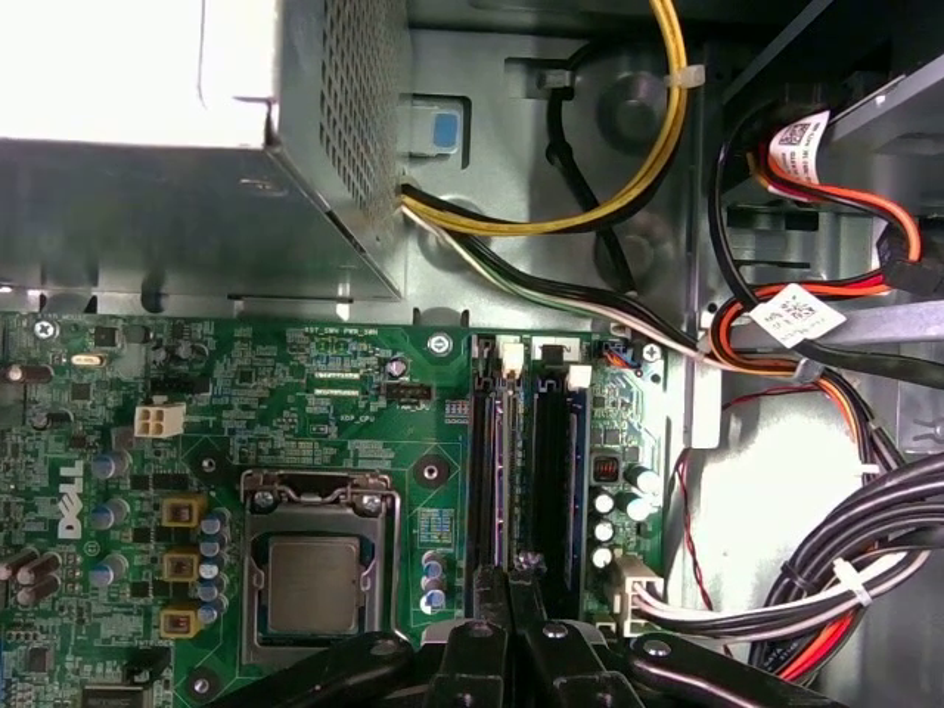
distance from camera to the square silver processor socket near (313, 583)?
19.2 cm
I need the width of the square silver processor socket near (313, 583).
3.0 cm
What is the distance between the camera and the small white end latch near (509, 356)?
19.2 cm
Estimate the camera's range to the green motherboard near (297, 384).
19.8 cm
